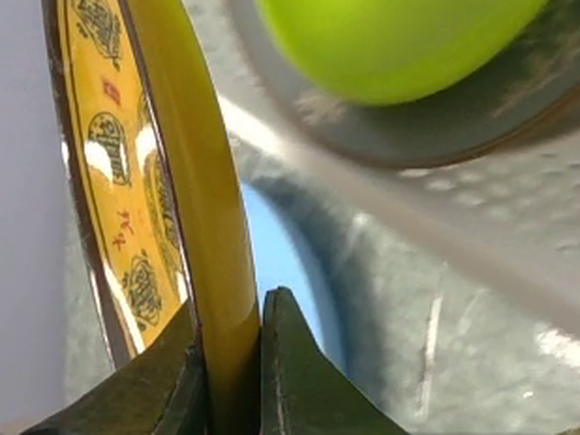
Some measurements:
Prompt: Could you figure out which of the spot at pixel (229,6) and the spot at pixel (507,64) is farther away?
A: the spot at pixel (507,64) B: the spot at pixel (229,6)
Response: B

Prompt: depth from camera for the spot at pixel (455,104)
A: 19.5 cm B: 31.6 cm C: 51.3 cm D: 83.2 cm
Response: A

Prompt: The spot at pixel (284,119) from the spot at pixel (366,113), distance?
A: 2.0 cm B: 8.0 cm C: 1.0 cm D: 4.1 cm
Response: D

